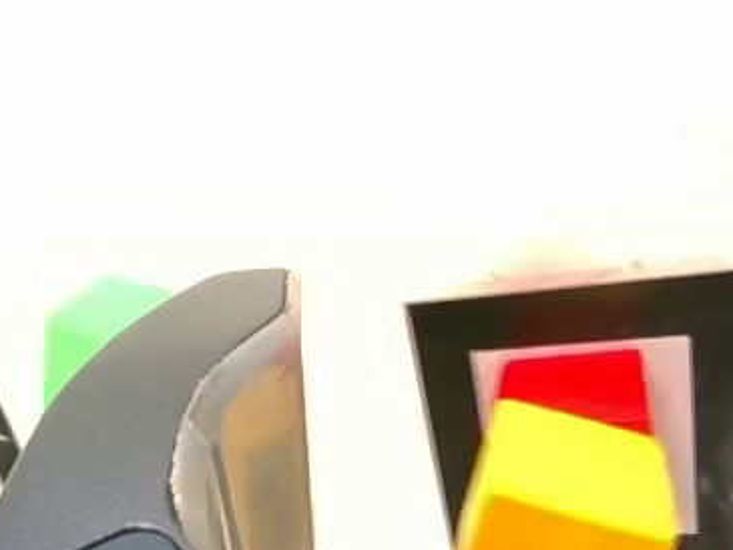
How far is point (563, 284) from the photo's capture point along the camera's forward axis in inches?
9.07

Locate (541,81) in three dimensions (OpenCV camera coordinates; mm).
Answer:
(45, -50, 213)

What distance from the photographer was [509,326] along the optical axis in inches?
9.38

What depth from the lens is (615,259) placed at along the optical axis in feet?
0.74

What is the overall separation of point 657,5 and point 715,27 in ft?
0.05

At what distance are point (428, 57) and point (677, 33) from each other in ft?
0.20

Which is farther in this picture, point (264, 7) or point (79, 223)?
point (79, 223)

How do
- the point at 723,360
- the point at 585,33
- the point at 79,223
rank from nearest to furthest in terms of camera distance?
the point at 585,33, the point at 723,360, the point at 79,223

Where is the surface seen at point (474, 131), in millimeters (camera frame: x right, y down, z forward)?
(29, -38, 221)

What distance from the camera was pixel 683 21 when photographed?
201 mm

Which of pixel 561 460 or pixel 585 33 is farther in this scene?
pixel 585 33

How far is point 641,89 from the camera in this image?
8.20 inches

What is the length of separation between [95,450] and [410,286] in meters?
0.17

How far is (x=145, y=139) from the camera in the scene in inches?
9.59

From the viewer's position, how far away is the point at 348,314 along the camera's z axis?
0.25 meters

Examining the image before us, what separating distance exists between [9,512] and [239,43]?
0.584 ft

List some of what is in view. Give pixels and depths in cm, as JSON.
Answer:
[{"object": "yellow cube", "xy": [567, 506], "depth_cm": 16.3}, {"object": "green cube", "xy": [91, 328], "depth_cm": 23.1}, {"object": "red cube", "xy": [577, 384], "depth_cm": 22.2}]

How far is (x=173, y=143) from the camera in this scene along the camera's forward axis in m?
0.24
